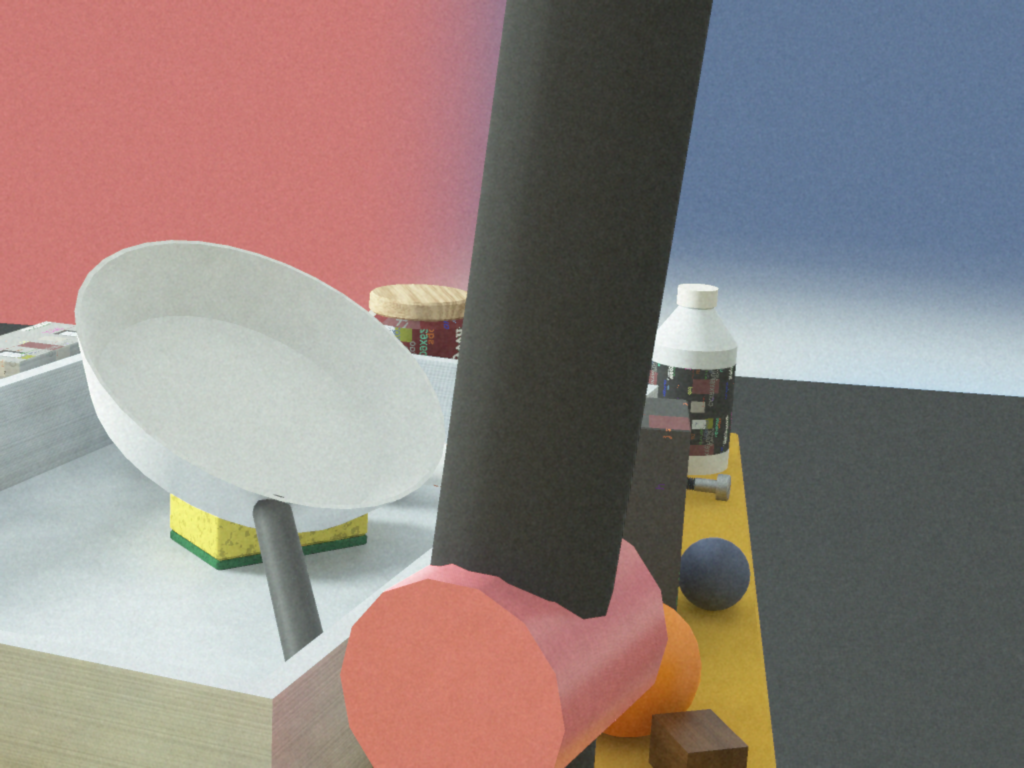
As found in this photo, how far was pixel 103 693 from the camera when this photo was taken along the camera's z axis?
2.221ft

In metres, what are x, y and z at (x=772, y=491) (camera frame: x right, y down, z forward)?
(0.661, 0.273, 4.219)

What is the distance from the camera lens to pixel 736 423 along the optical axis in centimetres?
487.4

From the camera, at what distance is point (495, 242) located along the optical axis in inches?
21.35

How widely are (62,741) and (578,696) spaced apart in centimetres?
25.2

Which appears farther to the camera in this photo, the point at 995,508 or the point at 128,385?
the point at 995,508

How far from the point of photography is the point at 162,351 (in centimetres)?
104.2

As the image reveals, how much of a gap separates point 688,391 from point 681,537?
36.8cm

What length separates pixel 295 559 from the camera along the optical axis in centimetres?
87.3

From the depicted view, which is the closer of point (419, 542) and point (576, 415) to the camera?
point (576, 415)

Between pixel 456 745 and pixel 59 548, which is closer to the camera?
pixel 456 745

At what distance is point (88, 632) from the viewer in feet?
2.919

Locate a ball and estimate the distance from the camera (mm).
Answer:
[714,574], 954 mm

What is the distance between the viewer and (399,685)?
57.1cm

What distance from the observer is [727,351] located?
4.061 ft

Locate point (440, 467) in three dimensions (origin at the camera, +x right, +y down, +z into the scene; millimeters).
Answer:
(-48, 56, 1110)

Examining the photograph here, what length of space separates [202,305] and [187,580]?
203 millimetres

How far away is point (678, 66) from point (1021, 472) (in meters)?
4.220

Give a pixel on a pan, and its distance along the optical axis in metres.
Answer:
(255,399), 1.050 metres
